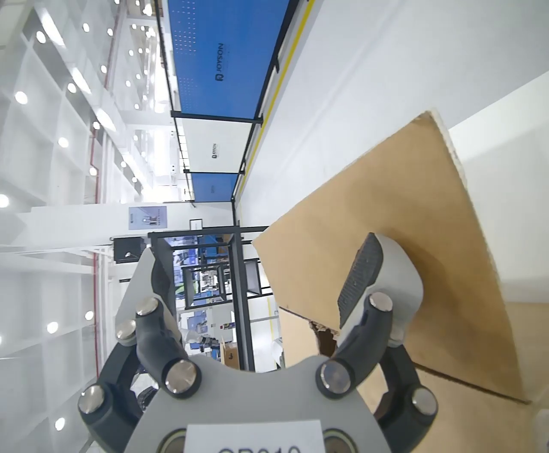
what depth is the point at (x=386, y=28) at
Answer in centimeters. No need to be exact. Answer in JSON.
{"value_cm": 92}
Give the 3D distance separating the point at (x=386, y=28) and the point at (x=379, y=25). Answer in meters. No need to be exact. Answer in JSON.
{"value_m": 0.07}
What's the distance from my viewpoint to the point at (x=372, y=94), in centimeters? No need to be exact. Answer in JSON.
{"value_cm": 107}
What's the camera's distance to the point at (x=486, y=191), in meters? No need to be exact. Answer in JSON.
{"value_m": 0.19}
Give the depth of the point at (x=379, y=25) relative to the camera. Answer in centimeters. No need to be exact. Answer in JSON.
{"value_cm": 95}
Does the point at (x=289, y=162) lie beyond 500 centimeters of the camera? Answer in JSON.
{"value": false}
